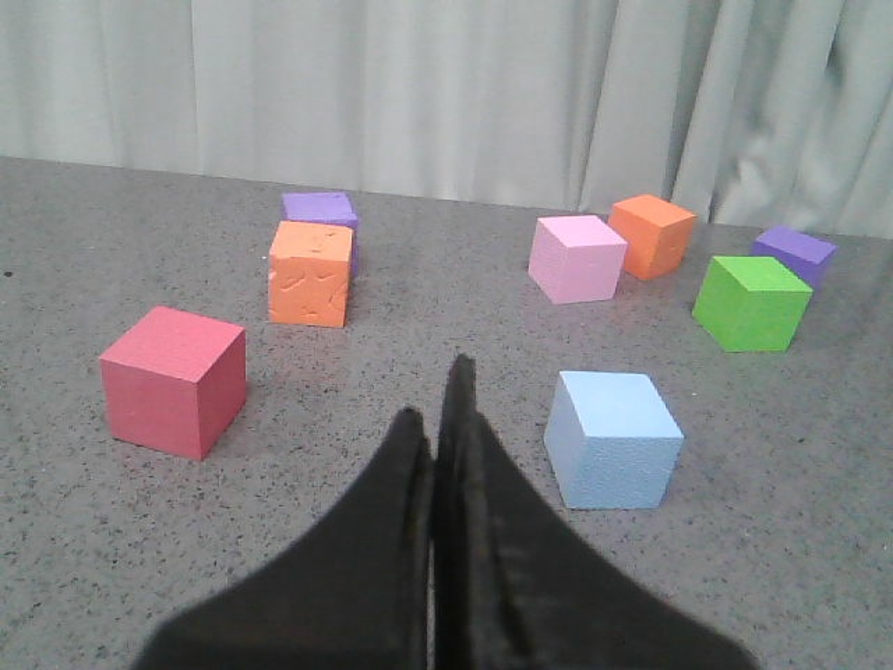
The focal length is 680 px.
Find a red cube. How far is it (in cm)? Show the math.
Position in the image: (175, 370)
Edge pixels: (100, 361), (244, 400)
Span in the image = √((244 − 100)² + (400 − 361)²) = 149 px
Real span ≈ 9.3 cm
Depth = focal length × real span ÷ span in the image = 680 × 9.3 ÷ 149 = 42.4 cm
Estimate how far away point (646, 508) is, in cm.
42.6
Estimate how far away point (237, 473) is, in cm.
41.1
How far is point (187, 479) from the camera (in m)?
0.40
